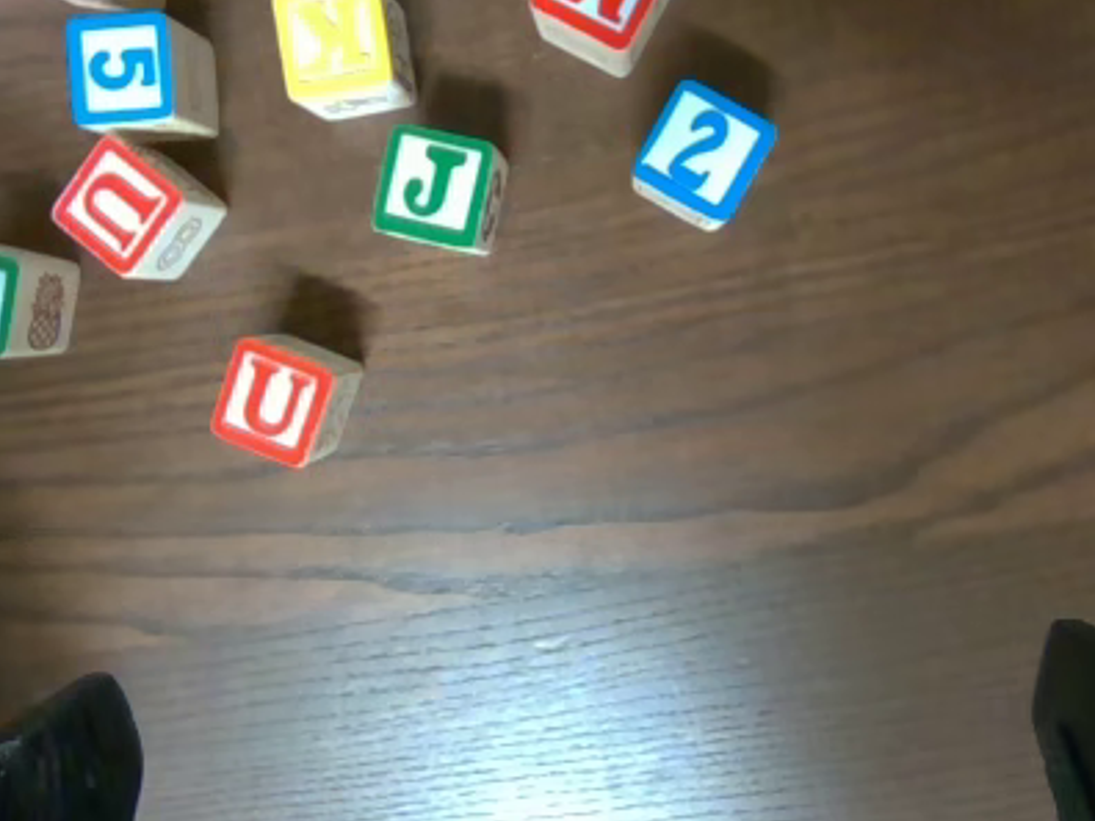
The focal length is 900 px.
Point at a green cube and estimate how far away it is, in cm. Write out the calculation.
Position in the image: (443, 178)
Endpoints: (384, 178), (500, 201)
Apparent span = √((500 - 384)² + (201 - 178)²) = 118 px
Real span ≈ 3.3 cm
Distance = focal length · real span / apparent span = 900 · 3.3 / 118 = 25.2 cm
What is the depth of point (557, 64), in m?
0.27
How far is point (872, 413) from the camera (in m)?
0.27
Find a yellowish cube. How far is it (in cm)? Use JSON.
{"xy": [338, 15], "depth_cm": 24.5}
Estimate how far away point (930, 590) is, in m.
0.28
